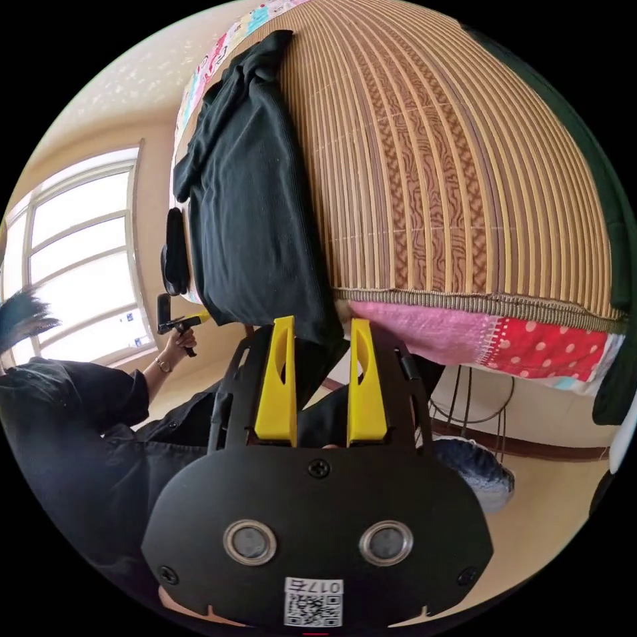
> Along the viewing direction, how far away is the surface at [219, 463]?
A: 60 mm
B: 42 mm
C: 84 mm
B
> From the camera, how far is the surface at [273, 423]?
A: 33 mm
B: 62 mm
B
> Where along the depth axis is the surface at [363, 425], counting from the camera?
A: 32 mm
B: 61 mm
C: 17 mm
B
